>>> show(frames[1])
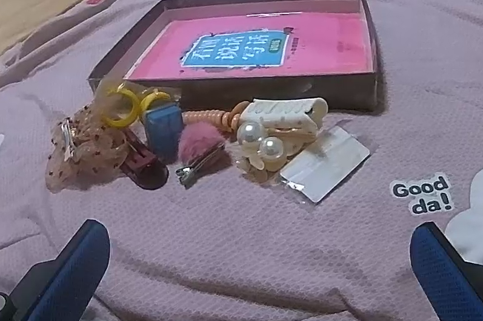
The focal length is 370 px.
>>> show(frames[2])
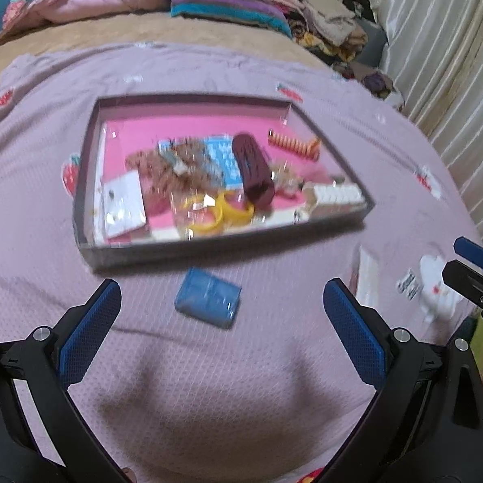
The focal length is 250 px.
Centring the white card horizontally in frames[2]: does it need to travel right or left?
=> right
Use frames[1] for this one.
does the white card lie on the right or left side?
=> right
